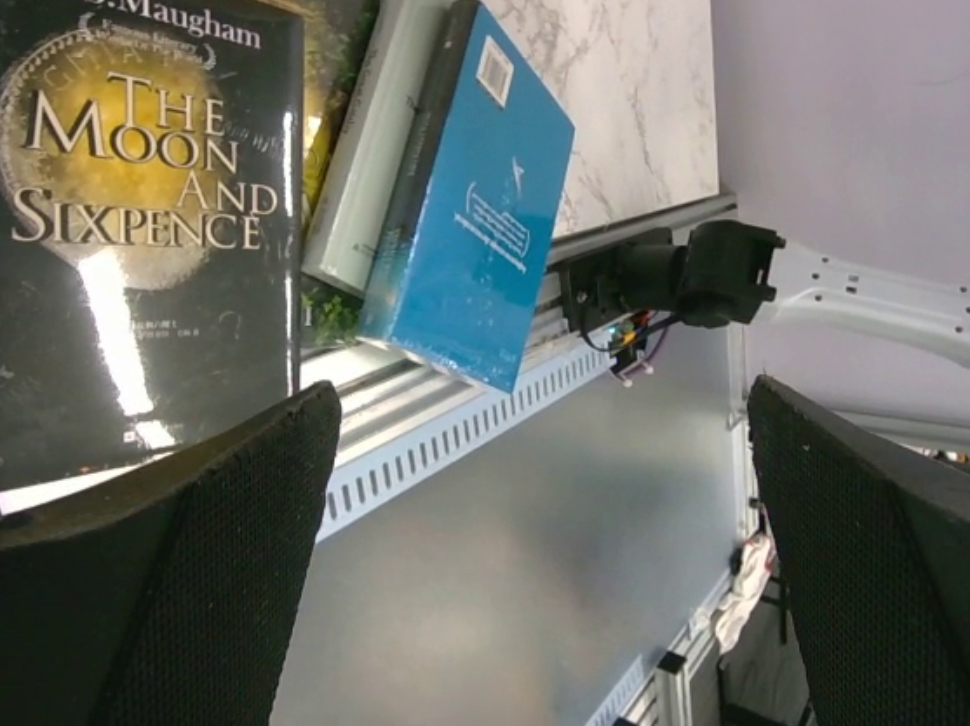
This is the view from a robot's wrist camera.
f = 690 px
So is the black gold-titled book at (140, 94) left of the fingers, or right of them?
left
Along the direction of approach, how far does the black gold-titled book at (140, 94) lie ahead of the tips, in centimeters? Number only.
17.4
